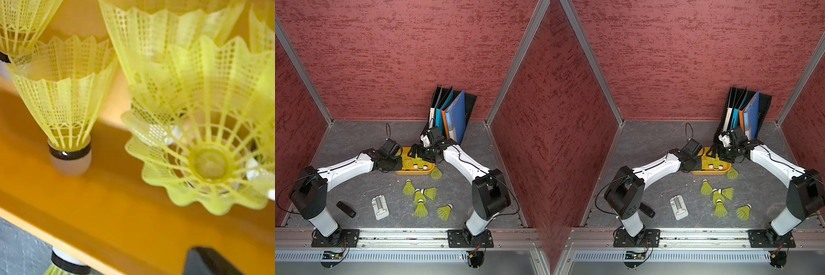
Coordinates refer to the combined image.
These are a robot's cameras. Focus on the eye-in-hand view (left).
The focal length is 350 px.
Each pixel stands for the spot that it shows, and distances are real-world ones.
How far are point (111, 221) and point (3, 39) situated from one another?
0.386 ft

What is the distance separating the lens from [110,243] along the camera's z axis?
19.3cm

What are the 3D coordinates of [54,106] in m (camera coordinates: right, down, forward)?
(-0.043, -0.014, 0.186)

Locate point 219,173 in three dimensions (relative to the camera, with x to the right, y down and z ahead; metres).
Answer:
(0.034, 0.014, 0.192)

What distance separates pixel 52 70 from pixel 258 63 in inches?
3.78

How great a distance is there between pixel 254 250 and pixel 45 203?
10.4 centimetres

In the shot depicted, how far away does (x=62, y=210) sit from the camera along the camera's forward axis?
8.12 inches

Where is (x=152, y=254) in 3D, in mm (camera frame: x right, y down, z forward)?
(4, 51, 194)

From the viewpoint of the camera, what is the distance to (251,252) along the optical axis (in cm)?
21.2

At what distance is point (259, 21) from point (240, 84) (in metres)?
0.026

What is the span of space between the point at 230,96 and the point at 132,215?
8.2cm

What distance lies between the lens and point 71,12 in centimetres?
22.1

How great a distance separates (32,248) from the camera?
279mm

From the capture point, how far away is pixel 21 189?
0.214m

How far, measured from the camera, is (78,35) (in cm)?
22.2

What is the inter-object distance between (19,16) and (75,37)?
4.2cm

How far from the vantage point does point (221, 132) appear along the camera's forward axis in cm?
18.6

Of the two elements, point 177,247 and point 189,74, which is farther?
point 177,247

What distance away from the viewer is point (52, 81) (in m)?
0.180
